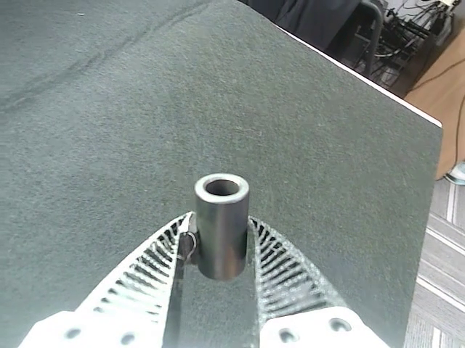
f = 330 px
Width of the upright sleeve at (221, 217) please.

1.7 cm

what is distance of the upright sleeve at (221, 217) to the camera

10.4 cm

